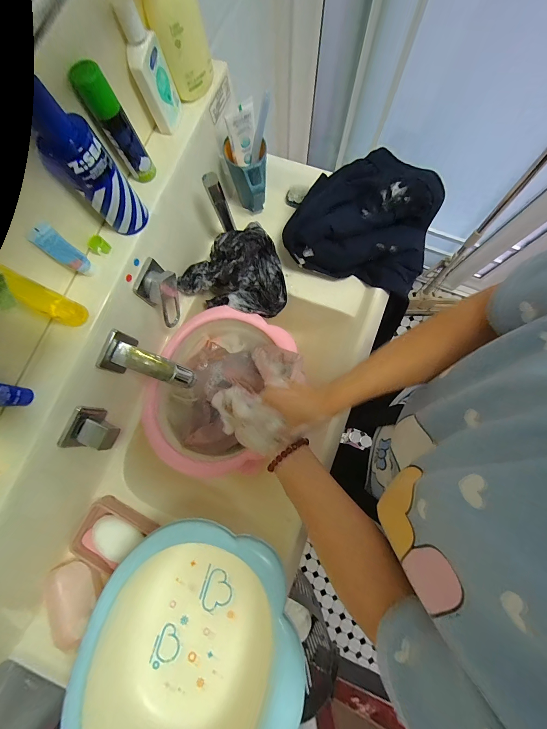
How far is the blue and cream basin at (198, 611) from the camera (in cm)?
40.1
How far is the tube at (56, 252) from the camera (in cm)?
35.6
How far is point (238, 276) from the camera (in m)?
0.482
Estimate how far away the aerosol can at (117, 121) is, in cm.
35.8
